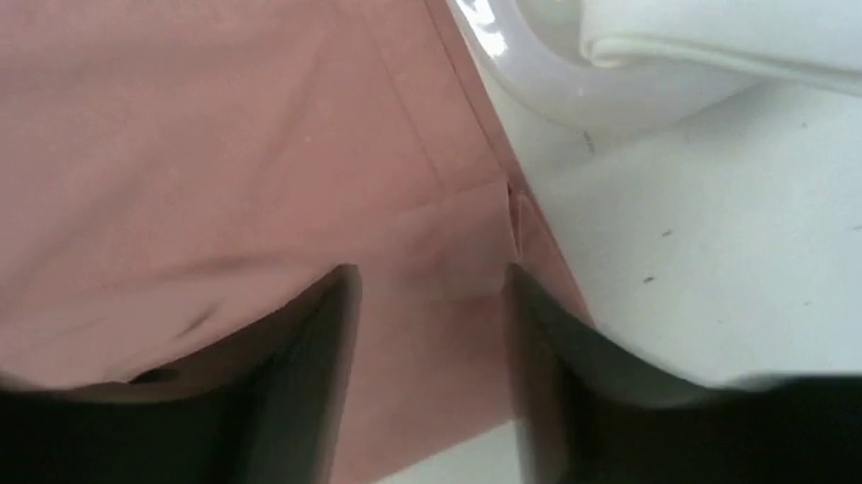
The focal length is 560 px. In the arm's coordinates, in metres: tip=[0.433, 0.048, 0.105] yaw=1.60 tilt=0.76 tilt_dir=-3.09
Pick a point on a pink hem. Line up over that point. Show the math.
Pink hem: at (428, 51)
Going straight down, the gripper lands at: (442, 230)
Error right in the picture ≈ -0.006 m
Error up in the picture ≈ 0.074 m
Picture right, in the arm's axes = (cos(yaw), sin(yaw)) = (cos(1.60), sin(1.60)) = (-0.029, 1.000)
Picture up, in the arm's axes = (-sin(yaw), cos(yaw)) = (-1.000, -0.029)
Move = error right × picture right + error up × picture up = -0.006 × (-0.029, 1.000) + 0.074 × (-1.000, -0.029) = (-0.074, -0.008) m
Goal = tip + move = (0.433, 0.048) + (-0.074, -0.008) = (0.359, 0.040) m
Length of the move = √((-0.074)² + (-0.008)²) = 0.074 m
Lined up already (within 0.02 m)? 0.074 ≥ 0.02, so no
